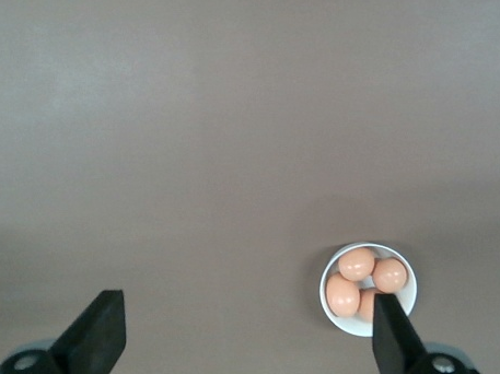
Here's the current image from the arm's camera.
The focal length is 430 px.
the egg at (341, 291), width
Roughly is fine. Tell me briefly. Answer: Just about 4 cm.
Give the depth of the bowl relative to the camera. Roughly is fine. Tell me briefly. Answer: It's 52 cm away.
What distance separates the egg at (341, 291) from the bowl at (355, 326)? Roughly is fine. Tell me briefly. Answer: Just about 5 cm.
